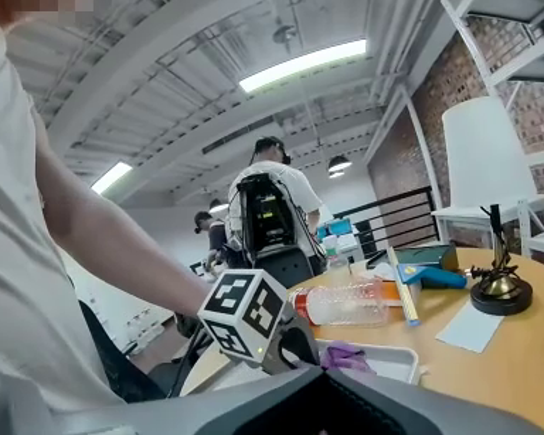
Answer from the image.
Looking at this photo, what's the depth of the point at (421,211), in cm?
Depth: 286.2 cm.
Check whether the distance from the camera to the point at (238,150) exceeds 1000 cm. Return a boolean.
False
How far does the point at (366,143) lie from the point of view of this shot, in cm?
The point at (366,143) sits about 474.7 cm away.
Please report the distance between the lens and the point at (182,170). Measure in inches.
167.6 in.
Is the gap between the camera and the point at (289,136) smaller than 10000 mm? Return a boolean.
True
